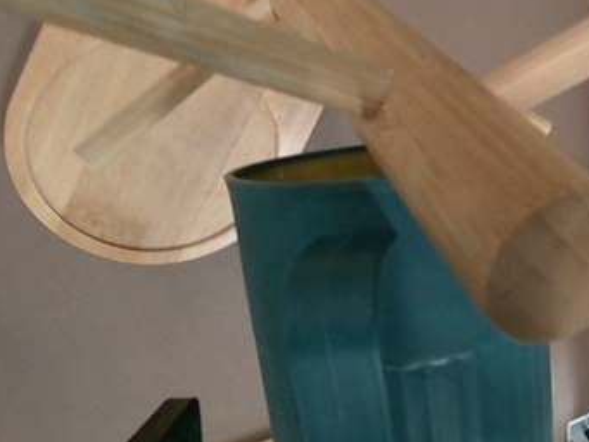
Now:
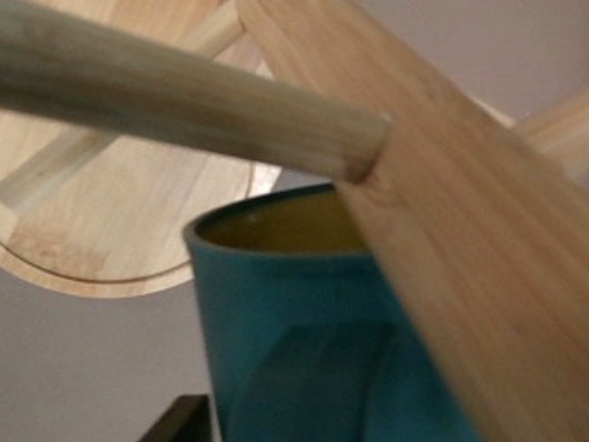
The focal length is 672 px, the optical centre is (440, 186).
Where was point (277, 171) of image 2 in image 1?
[299, 150]
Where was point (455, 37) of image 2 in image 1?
[459, 29]
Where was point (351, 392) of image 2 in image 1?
[368, 271]
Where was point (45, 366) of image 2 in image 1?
[92, 327]
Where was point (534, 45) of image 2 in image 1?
[532, 36]
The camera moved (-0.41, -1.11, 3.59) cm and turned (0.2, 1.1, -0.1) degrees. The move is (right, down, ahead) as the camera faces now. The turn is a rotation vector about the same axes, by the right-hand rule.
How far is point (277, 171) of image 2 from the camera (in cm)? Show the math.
Match in image 1: (299, 150)
Lens distortion: small
Without the rotation = (299, 150) rotated by (-0.2, -1.1, 0.1) degrees = (286, 152)
Parallax in y = 152 - 171 = -19 px
Pixels from centre = 152 - 186 = -34 px
Depth = (focal length * move down - pixels from centre * move ahead) / parallax = (672 * (-1.11) - (-34) * 3.59) / (-19) = (-745.92 - (-122.06)) / (-19) = -623.86 / (-19) = 32.8 cm
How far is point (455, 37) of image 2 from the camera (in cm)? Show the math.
Match in image 1: (459, 29)
Lens distortion: small
Without the rotation = (459, 29) rotated by (-0.2, -1.1, 0.1) degrees = (446, 32)
Parallax in x = 446 - 455 = -9 px, too small to triangulate
Estimated depth ≈ 34.9 cm
